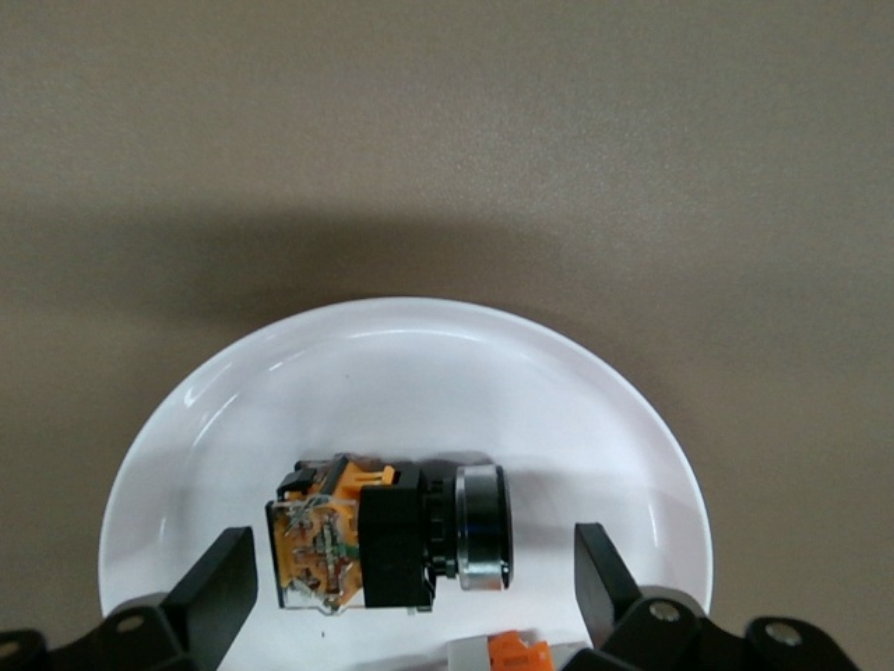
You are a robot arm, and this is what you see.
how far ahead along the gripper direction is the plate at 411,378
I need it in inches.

Approx. 0.2 inches.

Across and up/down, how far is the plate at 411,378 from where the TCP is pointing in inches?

Left 0.0 inches and up 1.9 inches.

